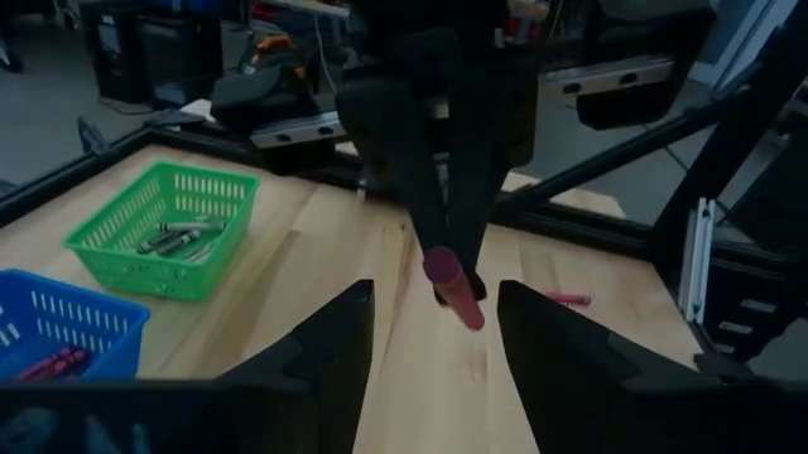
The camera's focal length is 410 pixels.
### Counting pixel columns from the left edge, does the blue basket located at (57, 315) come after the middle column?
no

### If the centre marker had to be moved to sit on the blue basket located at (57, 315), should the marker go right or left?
left

